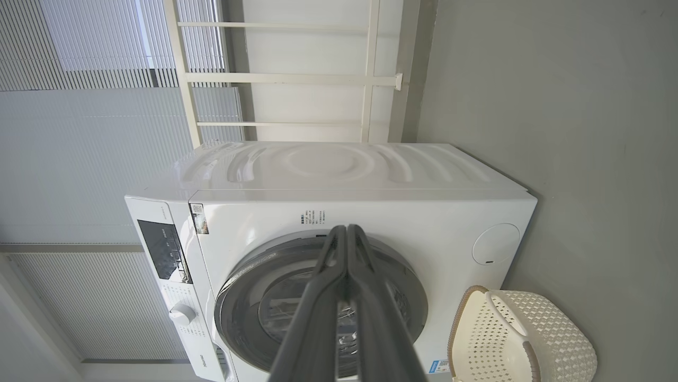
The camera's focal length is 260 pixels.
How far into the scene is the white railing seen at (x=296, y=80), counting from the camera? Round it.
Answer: 106 cm
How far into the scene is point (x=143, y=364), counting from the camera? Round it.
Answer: 181 cm
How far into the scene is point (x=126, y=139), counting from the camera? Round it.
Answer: 116 cm
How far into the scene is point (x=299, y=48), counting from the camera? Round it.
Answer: 104 cm
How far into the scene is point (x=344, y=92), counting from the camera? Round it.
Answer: 112 cm
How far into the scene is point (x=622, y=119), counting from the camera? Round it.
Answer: 35 cm
